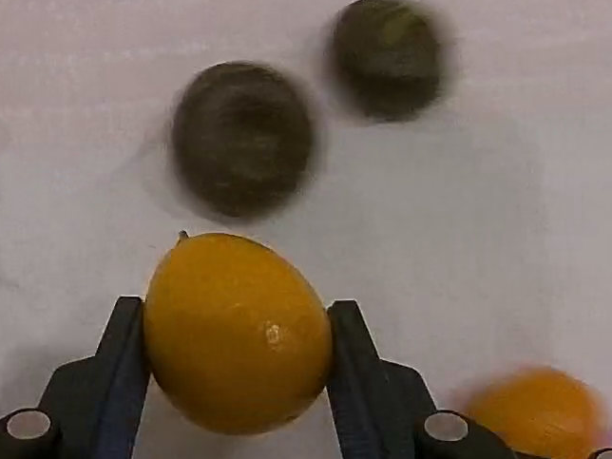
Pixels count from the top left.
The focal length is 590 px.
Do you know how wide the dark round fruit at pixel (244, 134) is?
1.6 in
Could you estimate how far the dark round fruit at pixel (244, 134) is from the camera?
5.9 in
